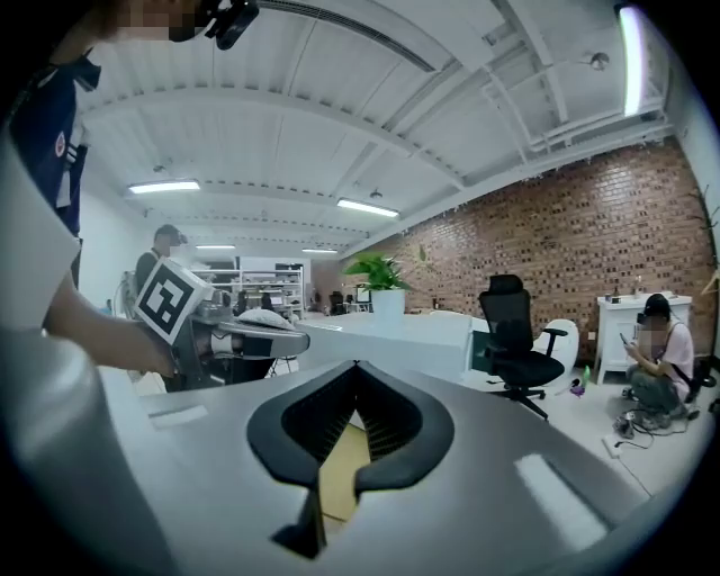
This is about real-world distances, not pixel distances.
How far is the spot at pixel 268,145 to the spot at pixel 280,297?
Approx. 3.85 m
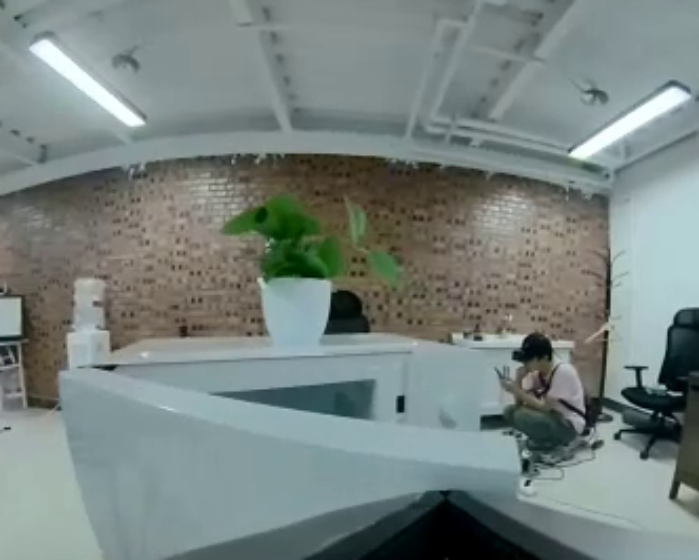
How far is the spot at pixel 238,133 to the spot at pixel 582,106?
Approx. 3.05 m
